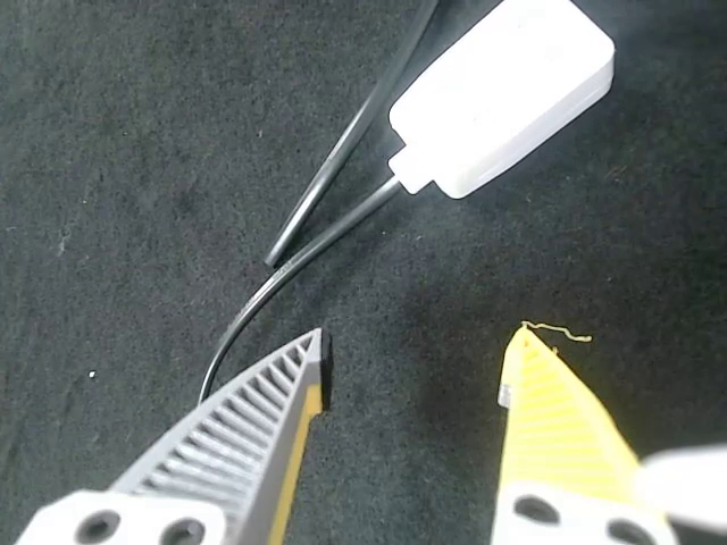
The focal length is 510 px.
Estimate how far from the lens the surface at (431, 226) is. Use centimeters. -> Estimated at 14.4 centimeters.
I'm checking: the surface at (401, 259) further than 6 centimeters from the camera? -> Yes.
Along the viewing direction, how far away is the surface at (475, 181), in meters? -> About 0.134 meters.
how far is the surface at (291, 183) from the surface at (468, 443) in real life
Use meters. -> Around 0.093 meters, point to point.
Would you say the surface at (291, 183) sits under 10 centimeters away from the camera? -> No.
